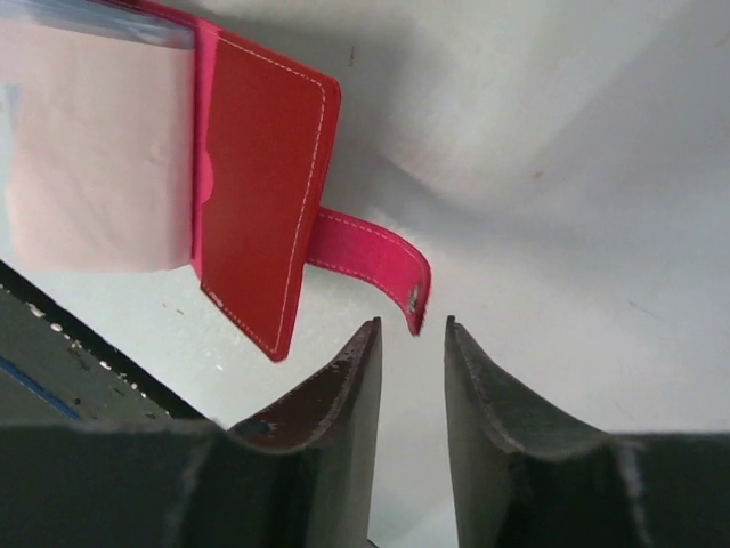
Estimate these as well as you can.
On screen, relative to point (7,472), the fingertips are higher.
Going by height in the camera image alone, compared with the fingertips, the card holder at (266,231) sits higher.
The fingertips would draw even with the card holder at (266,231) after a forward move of 3.7 cm.
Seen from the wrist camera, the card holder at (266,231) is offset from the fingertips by 5.0 cm left.
